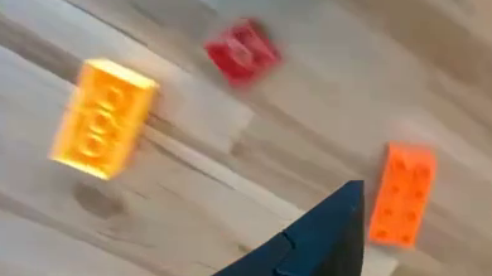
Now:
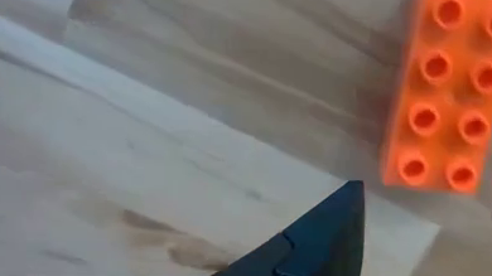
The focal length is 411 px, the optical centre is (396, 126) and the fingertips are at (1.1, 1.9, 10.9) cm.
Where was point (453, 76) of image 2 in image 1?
[402, 193]
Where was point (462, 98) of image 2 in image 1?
[406, 204]
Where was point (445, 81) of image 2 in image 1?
[398, 195]
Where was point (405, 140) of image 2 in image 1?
[379, 221]
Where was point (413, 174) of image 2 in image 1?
[381, 237]
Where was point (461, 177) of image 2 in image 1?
[404, 239]
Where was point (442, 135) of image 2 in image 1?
[396, 219]
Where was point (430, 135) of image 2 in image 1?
[391, 219]
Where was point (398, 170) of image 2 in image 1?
[373, 235]
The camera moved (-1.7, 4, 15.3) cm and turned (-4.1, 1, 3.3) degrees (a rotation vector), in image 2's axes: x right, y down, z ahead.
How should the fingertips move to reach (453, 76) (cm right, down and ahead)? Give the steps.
In image 1: (402, 193)
Lens distortion: small
With the camera's turn undone = (402, 193) rotated by (4.1, -1, -3.3) degrees = (398, 163)
Parallax in y = 163 - 76 = 87 px
Pixels from centre = 163 - 126 = 37 px
Depth = (focal length * move down - pixels from centre * move ahead) / parallax = (411 * 4 - 37 * 15.3) / 87 = (1644 - 566.1) / 87 = 1077.9 / 87 = 12.4 cm
Right of the camera = (x - centre x) * depth / focal length = (453 - 396) * 12.4 / 411 = 1.7 cm
Down from the camera = (y - centre y) * depth / focal length = (76 - 126) * 12.4 / 411 = -1.5 cm
Offset = (right, down, depth) - fingertips = (1.7, -1.5, 12.4) - (1.1, 1.9, 10.9) = (0.6, -3.4, 1.5) cm
Would the fingertips close on that exact spot? no
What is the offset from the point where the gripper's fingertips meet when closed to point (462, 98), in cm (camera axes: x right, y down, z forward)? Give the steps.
In image 1: (406, 204)
Lens distortion: small
With the camera's turn undone = (406, 204) rotated by (4.1, -1, -3.3) degrees = (402, 173)
Parallax in y = 173 - 98 = 75 px
Pixels from centre = 173 - 126 = 47 px
Depth = (focal length * move down - pixels from centre * move ahead) / parallax = (411 * 4 - 47 * 15.3) / 75 = (1644 - 719.1) / 75 = 924.9 / 75 = 12.3 cm
Right of the camera = (x - centre x) * depth / focal length = (462 - 396) * 12.3 / 411 = 2.0 cm
Down from the camera = (y - centre y) * depth / focal length = (98 - 126) * 12.3 / 411 = -0.8 cm
Offset = (right, down, depth) - fingertips = (2.0, -0.8, 12.3) - (1.1, 1.9, 10.9) = (0.9, -2.7, 1.4) cm
Would the fingertips close on that exact spot? no
